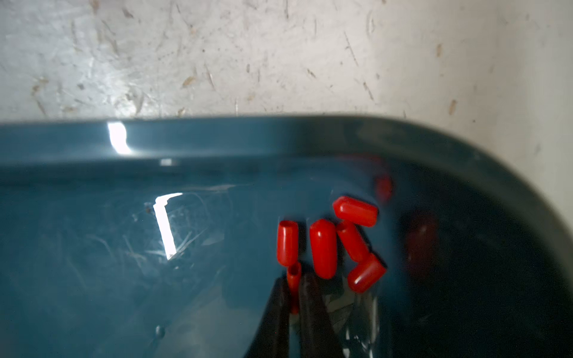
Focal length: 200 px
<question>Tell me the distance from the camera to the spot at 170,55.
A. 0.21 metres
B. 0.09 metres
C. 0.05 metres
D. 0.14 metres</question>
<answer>B</answer>
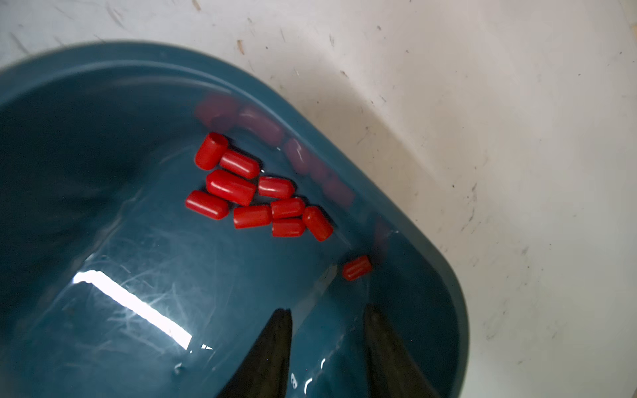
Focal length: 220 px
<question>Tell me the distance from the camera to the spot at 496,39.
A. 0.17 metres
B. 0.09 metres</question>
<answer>A</answer>
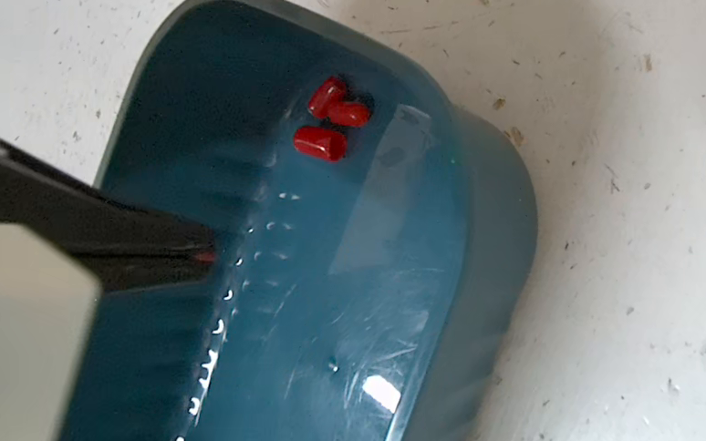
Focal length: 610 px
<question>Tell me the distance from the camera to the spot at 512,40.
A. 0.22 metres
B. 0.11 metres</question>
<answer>A</answer>
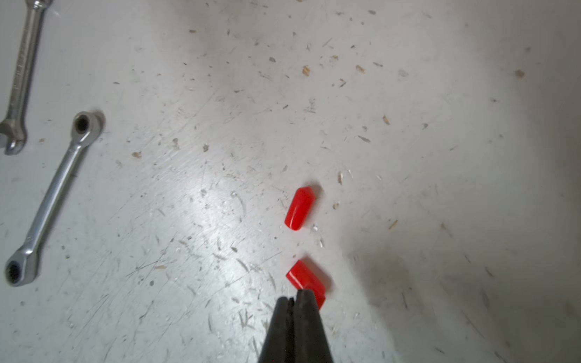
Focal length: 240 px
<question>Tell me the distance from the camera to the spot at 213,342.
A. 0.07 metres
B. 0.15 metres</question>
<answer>B</answer>
